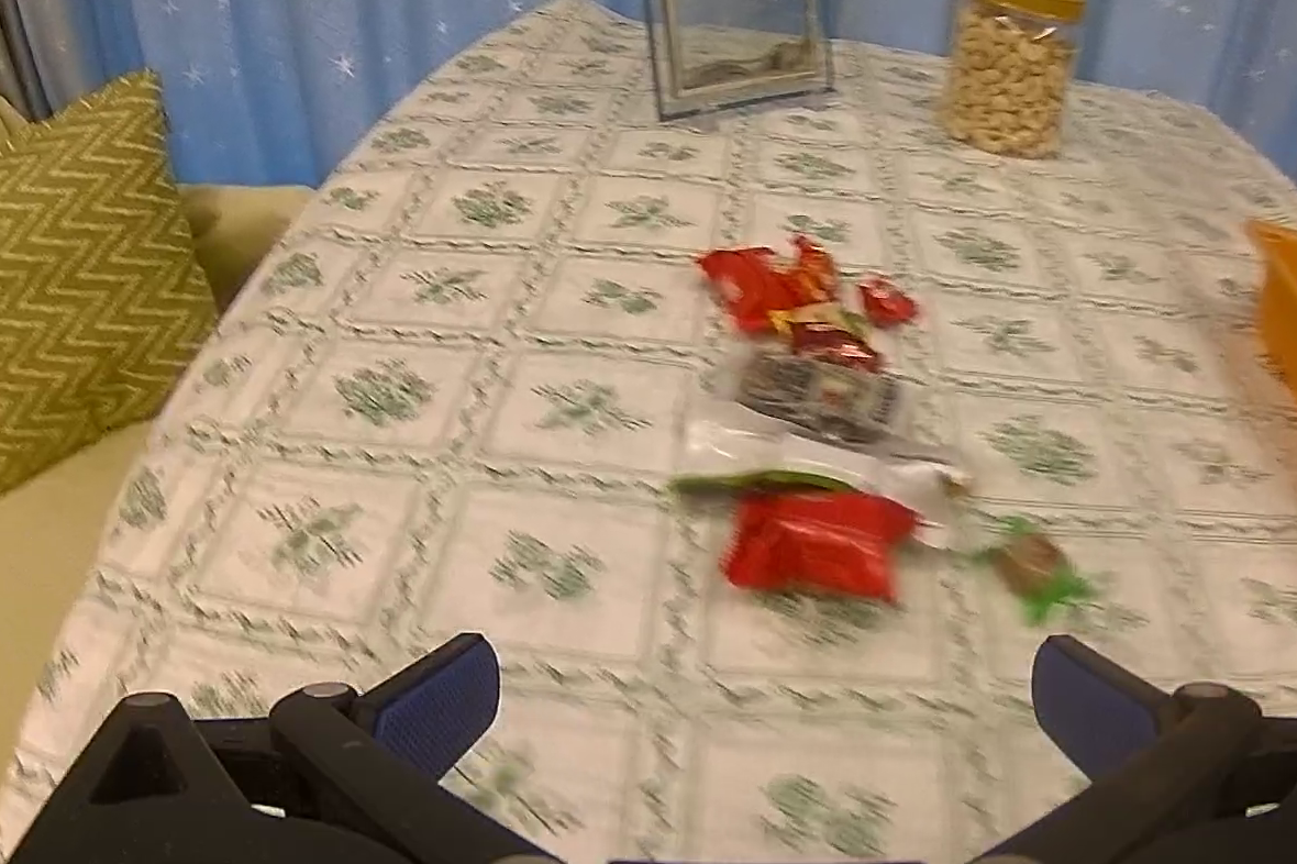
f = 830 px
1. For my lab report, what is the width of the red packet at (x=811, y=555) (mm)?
37 mm
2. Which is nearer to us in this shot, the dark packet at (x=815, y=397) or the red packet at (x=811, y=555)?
the red packet
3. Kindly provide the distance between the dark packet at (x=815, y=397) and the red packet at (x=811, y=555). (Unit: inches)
3.4 in
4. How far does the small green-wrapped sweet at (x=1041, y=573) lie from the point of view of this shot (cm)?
29.4 cm
